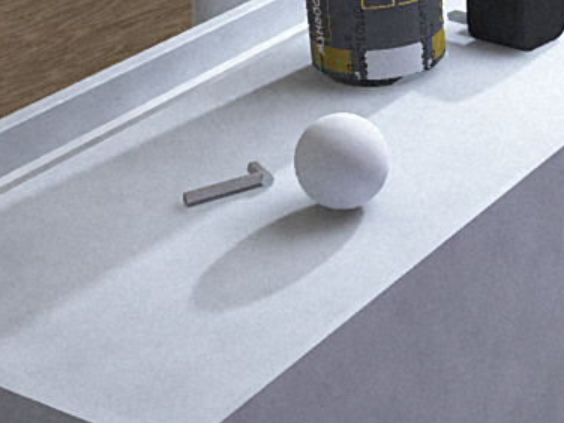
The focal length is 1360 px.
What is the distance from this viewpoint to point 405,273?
0.476 meters

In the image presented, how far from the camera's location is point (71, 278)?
0.499 meters

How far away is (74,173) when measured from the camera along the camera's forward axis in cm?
58.2

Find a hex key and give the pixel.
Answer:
(230, 186)

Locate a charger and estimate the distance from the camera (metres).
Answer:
[515,2], 0.640 metres

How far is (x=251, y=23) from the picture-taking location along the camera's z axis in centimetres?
78.9

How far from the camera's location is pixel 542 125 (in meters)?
0.577

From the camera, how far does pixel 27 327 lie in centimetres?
47.0
